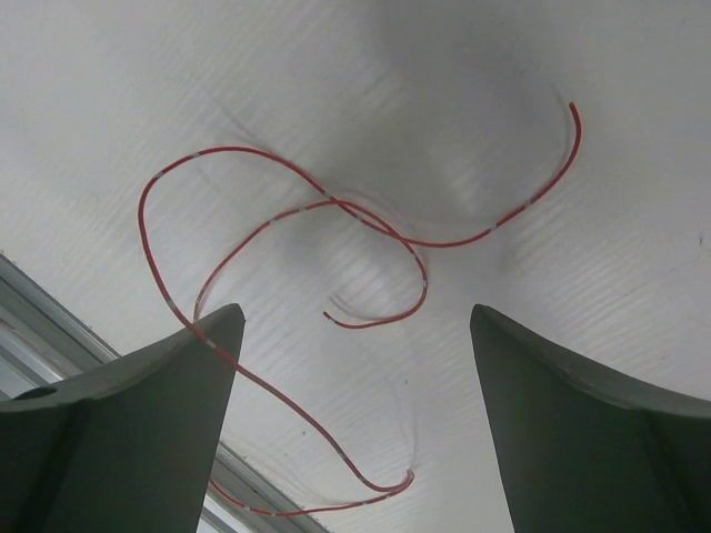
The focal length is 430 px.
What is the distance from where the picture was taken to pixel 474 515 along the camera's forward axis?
0.706 feet

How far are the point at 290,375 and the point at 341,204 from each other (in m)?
0.084

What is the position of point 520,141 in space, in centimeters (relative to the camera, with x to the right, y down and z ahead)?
(5.4, -4.3, 14.1)

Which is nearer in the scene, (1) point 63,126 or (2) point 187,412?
(2) point 187,412

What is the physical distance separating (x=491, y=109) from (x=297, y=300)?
10.2cm

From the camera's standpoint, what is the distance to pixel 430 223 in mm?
157

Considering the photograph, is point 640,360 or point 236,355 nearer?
point 236,355

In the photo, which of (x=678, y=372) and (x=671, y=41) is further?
(x=678, y=372)

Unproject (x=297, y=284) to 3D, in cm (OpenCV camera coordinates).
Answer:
(-2.4, 0.5, 17.6)

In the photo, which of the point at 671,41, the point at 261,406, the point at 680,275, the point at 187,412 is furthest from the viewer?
the point at 261,406

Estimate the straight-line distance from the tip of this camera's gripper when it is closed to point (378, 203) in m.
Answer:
0.044

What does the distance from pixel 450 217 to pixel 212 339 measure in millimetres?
90

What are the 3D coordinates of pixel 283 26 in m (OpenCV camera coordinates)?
(-0.023, -0.079, 0.138)

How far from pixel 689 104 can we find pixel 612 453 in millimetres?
118

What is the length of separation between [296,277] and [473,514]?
15.1 centimetres

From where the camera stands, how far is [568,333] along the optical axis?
16.7cm

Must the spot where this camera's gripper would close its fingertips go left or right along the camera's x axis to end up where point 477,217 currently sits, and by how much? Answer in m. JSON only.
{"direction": "right", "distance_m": 0.044}

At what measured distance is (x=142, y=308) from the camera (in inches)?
7.60

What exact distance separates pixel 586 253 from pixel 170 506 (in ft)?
0.485

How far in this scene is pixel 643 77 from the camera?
0.129 metres

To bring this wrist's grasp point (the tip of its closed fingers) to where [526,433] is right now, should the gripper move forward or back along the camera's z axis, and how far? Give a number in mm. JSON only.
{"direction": "back", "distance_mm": 48}

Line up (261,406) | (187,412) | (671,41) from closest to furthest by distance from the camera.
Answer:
(187,412), (671,41), (261,406)

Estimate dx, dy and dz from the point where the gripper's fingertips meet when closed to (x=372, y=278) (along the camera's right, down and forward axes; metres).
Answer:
(0.008, -0.015, 0.020)

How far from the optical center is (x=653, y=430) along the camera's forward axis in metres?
0.058

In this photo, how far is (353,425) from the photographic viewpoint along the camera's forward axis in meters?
0.202

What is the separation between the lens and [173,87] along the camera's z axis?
0.495 feet

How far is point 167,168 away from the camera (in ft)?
0.536
